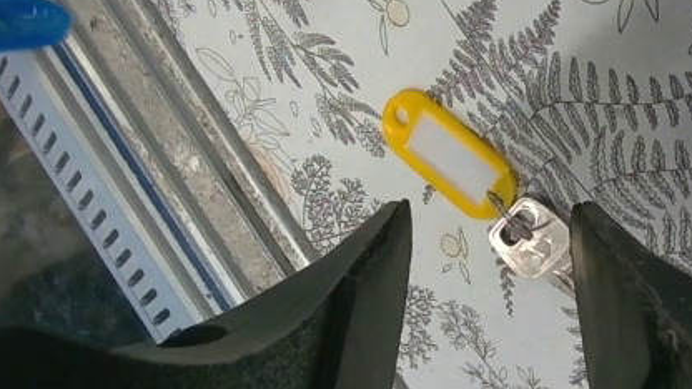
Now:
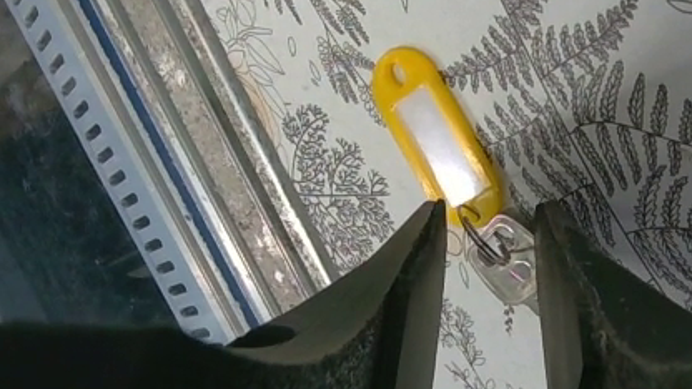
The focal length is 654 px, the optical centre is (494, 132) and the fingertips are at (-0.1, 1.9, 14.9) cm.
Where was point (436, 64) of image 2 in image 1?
[425, 94]
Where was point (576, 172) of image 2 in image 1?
[540, 151]
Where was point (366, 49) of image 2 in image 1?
[358, 94]
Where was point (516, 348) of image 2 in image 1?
[520, 328]
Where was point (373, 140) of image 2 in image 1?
[372, 172]
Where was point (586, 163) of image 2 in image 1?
[546, 141]
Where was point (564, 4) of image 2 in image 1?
[507, 18]
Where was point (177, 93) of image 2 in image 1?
[191, 179]
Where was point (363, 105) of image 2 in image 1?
[360, 143]
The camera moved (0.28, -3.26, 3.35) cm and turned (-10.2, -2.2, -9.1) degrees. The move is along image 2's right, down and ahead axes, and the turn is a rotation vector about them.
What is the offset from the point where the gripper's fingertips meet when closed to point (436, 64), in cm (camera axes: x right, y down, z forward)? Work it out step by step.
Same point in image 1: (425, 94)
Lens distortion: small
Without the rotation = (425, 94) rotated by (10.2, 2.2, 9.1) degrees = (465, -33)
Disparity in y = -33 - 64 = -97 px
Pixels from centre = -33 - 132 = -165 px
Depth = (focal length * move down - pixels from centre * move ahead) / disparity = (654 * (-3.26) - (-165) * 3.35) / (-97) = (-2132.04 - (-552.75)) / (-97) = -1579.29 / (-97) = 16.3 cm
Right of the camera = (x - centre x) * depth / focal length = (436 - 494) * 16.3 / 654 = -1.4 cm
Down from the camera = (y - centre y) * depth / focal length = (64 - 132) * 16.3 / 654 = -1.7 cm
From the fingertips = (right, down, depth) - fingertips = (-1.4, -1.7, 16.3) - (-0.1, 1.9, 14.9) = (-1.3, -3.6, 1.4) cm
Would closing now pinch that exact spot? no
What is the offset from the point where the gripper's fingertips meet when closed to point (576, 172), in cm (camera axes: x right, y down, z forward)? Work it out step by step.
Same point in image 1: (540, 151)
Lens distortion: small
Without the rotation = (540, 151) rotated by (10.2, 2.2, 9.1) degrees = (572, 43)
Disparity in y = 43 - 172 = -129 px
Pixels from centre = 43 - 132 = -89 px
Depth = (focal length * move down - pixels from centre * move ahead) / disparity = (654 * (-3.26) - (-89) * 3.35) / (-129) = (-2132.04 - (-298.15)) / (-129) = -1833.89 / (-129) = 14.2 cm
Right of the camera = (x - centre x) * depth / focal length = (576 - 494) * 14.2 / 654 = 1.8 cm
Down from the camera = (y - centre y) * depth / focal length = (172 - 132) * 14.2 / 654 = 0.9 cm
From the fingertips = (right, down, depth) - fingertips = (1.8, 0.9, 14.2) - (-0.1, 1.9, 14.9) = (1.9, -1.0, -0.7) cm
Would closing now pinch that exact spot? maybe
